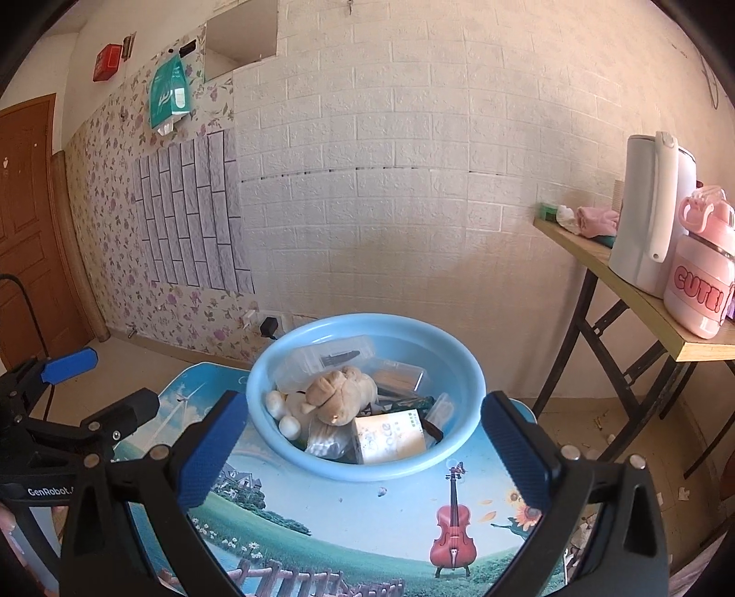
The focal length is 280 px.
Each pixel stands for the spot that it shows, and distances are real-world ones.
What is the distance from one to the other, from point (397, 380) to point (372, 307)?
0.559m

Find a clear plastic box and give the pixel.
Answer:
[331,361]

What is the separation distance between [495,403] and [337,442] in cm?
16.6

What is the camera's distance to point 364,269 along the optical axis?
0.825 meters

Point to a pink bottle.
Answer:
(703, 271)

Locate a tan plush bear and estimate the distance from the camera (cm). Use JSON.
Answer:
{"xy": [340, 395], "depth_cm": 23.1}

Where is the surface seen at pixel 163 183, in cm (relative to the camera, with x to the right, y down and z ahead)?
(-78.6, -49.8, 81.5)

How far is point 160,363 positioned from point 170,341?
0.495 ft

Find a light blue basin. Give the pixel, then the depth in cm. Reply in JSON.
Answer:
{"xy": [464, 363], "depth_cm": 30.7}

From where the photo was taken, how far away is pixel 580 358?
78.3 cm

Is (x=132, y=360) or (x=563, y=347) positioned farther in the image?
(x=132, y=360)

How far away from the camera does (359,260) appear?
2.672 feet

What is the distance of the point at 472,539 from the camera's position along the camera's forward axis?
19.1 cm

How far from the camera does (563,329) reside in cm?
75.3

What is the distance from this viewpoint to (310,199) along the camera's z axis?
0.755 metres

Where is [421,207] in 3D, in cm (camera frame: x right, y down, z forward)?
(14.9, -27.0, 70.1)

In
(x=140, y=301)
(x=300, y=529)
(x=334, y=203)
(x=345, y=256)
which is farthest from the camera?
(x=140, y=301)

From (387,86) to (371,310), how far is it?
0.663 m

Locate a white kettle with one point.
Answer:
(653,207)

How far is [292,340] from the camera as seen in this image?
1.171ft

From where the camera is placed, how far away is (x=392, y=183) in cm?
68.7

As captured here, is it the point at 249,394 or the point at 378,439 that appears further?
the point at 249,394

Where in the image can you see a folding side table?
(643, 294)
